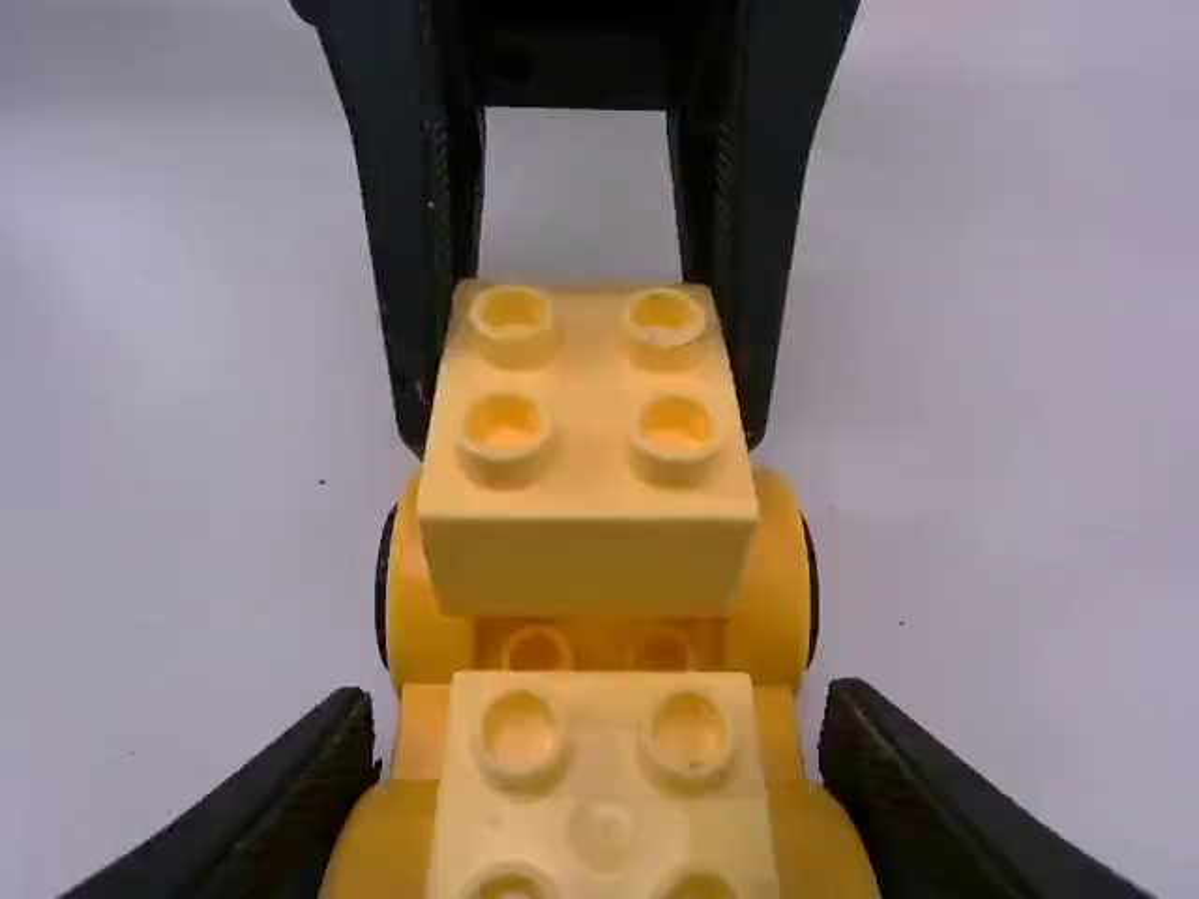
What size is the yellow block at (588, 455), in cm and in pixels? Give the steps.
Physical size ≈ 3.8 cm
Endpoints: (587, 614), (590, 288)
Apparent size = √((590 - 587)² + (614 - 288)²) = 326 px
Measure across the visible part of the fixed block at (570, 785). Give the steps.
Physical size ≈ 3.0 cm
Endpoints: (441, 785), (765, 785)
Apparent size = 765 - 441 = 324 px
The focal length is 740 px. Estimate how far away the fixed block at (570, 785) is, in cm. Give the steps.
Depth = focal length · physical size / apparent size = 740 · 3.0 / 324 = 6.9 cm
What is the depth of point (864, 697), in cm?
8.3
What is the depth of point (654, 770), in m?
0.068
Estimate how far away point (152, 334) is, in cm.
16.8
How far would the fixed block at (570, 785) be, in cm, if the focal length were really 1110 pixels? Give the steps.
Depth = focal length · physical size / apparent size = 1110 · 3.0 / 324 = 10.3 cm
